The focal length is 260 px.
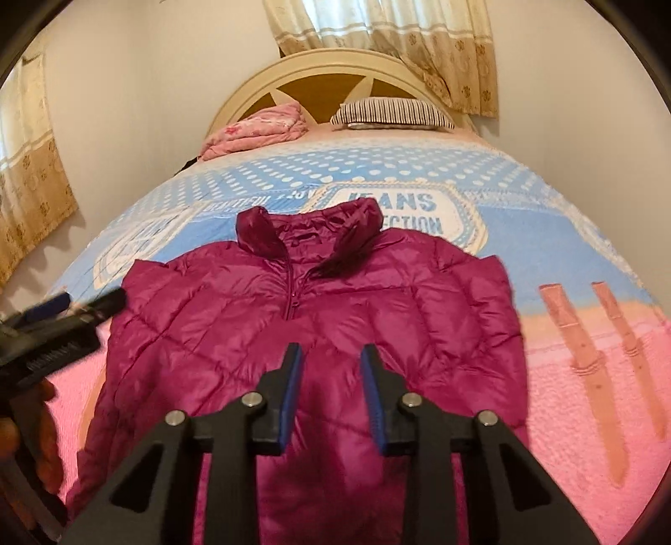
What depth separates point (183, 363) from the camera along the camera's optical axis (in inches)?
6.80

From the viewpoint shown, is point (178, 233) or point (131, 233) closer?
point (178, 233)

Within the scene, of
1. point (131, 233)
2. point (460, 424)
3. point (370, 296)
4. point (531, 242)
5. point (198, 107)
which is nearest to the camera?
point (460, 424)

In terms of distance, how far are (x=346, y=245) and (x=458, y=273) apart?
0.115 meters

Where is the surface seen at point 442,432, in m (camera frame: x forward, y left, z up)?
(0.057, -0.031, -0.040)

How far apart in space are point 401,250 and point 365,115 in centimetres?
117.4

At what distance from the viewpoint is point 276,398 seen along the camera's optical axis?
75 mm

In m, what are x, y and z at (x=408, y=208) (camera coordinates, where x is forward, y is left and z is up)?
(0.418, -0.141, 0.135)

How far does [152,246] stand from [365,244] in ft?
1.491

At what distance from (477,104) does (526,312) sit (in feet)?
5.261

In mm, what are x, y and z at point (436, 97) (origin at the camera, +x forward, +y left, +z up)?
(1145, -661, 1151)

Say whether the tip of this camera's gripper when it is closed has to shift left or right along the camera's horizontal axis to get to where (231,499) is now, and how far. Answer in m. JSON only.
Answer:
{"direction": "left", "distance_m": 0.021}

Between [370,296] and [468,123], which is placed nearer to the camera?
[370,296]

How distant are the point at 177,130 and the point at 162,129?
18.0cm

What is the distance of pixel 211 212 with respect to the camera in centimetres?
52.6

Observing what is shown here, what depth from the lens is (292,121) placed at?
3.834 feet

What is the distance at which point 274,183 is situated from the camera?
60.5 cm

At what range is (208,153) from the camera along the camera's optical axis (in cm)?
114.7

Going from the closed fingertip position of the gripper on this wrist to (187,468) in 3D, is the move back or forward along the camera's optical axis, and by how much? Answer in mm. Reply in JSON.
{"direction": "back", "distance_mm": 81}

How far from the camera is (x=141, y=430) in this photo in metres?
0.141

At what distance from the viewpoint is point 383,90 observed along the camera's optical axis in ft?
3.934

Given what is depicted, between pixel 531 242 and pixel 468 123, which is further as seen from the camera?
pixel 468 123

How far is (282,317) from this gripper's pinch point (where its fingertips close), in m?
0.116

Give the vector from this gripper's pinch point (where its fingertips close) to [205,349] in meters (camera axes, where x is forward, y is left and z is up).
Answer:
(0.053, 0.097, -0.013)

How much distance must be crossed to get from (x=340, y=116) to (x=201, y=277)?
1219mm

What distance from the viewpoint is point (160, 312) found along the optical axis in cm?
21.7

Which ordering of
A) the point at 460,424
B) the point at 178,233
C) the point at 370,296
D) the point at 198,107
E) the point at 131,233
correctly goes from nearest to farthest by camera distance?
1. the point at 460,424
2. the point at 370,296
3. the point at 178,233
4. the point at 131,233
5. the point at 198,107
